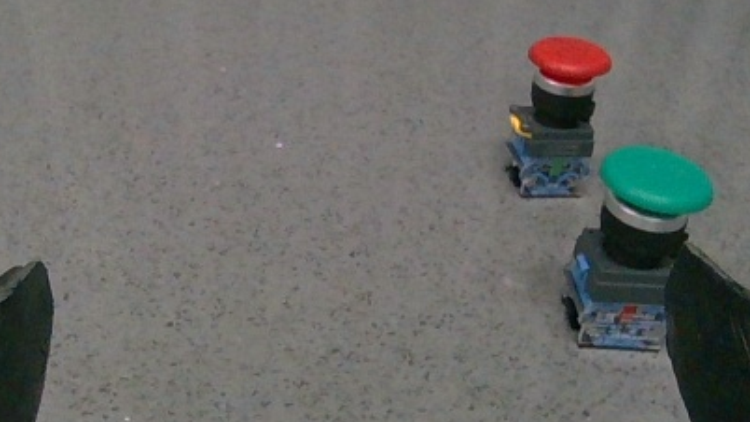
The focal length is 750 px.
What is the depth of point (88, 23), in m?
0.579
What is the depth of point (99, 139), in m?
0.426
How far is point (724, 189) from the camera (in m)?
0.390
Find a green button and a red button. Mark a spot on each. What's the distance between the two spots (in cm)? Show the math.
Green button: at (657, 182), depth ≈ 25.8 cm
Red button: at (569, 60), depth ≈ 34.7 cm
Gap in the image plane ≈ 5.0 cm
Depth gap = 34.7 − 25.8 = 8.9 cm
Total distance = √(gap in the image plane² + depth gap²) = √(5.0² + 8.9²) = 10.2 cm
